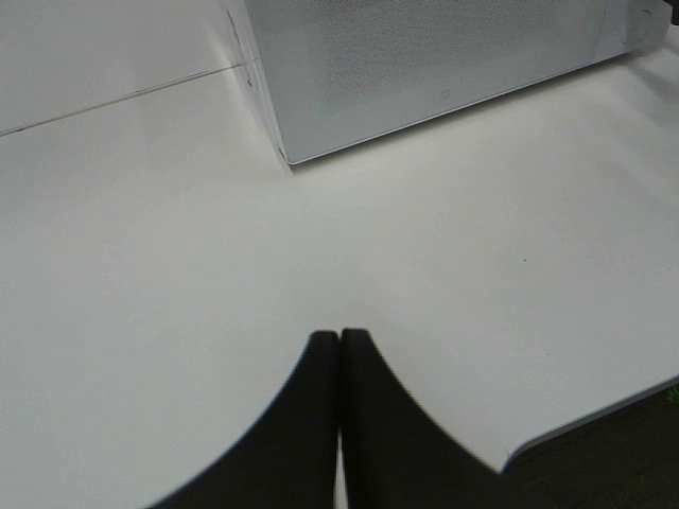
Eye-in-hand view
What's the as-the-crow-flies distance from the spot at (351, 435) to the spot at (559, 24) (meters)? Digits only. 0.543
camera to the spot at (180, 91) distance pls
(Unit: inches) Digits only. 26.8
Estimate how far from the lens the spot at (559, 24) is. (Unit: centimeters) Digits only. 52.4
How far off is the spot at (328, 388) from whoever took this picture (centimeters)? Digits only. 9.0
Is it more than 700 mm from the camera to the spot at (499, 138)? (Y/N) N
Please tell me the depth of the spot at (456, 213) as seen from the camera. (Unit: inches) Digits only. 18.9
